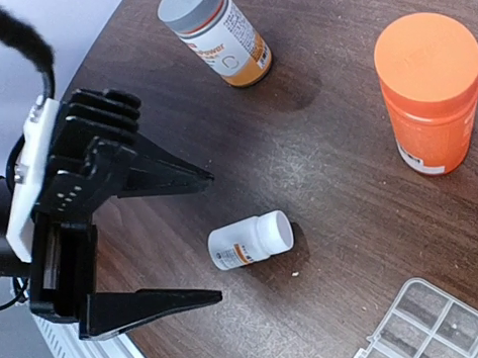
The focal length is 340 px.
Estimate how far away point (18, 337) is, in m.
0.441
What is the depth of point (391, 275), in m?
0.215
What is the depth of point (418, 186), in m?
0.218
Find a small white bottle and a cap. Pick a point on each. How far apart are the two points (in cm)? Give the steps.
Small white bottle: at (253, 239), depth: about 24.0 cm
Cap: at (192, 1), depth: about 22.2 cm
Offset across the image: about 17.9 cm
Depth offset = 24.0 - 22.2 = 1.8 cm
Straight-line distance = sqrt(offset across the image^2 + depth offset^2) = sqrt(17.9^2 + 1.8^2) = 18.0 cm
